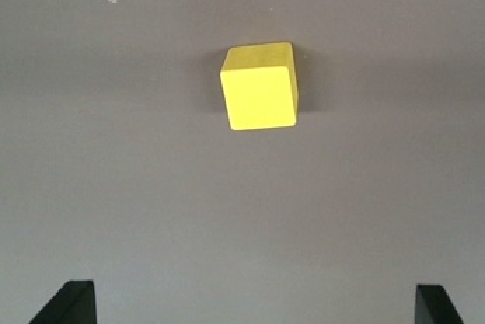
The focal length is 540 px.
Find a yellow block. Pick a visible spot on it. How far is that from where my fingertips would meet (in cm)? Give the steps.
Where the fingertips would meet: at (260, 298), depth ≈ 16.4 cm
Yellow block: at (260, 87), depth ≈ 38.7 cm
Ahead = object depth − fingertip depth = 38.7 − 16.4 = 22.3 cm
Right of the fingertips ≈ -1.5 cm
Down from the fingertips ≈ -6.9 cm
Total distance = √(ahead² + right² + down²) = √(22.3² + (-1.5)² + (-6.9)²) = 23.4 cm
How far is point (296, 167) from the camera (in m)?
0.478
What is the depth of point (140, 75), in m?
0.443
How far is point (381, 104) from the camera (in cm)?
44.6
